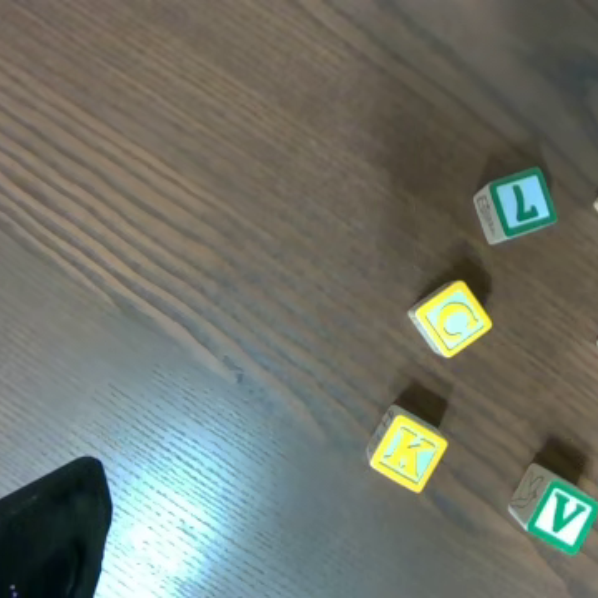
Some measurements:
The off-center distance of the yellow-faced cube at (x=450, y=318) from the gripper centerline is 4.4 centimetres right.
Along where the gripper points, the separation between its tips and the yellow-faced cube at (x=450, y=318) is 17.2 centimetres.
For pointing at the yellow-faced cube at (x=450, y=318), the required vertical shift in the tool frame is down.
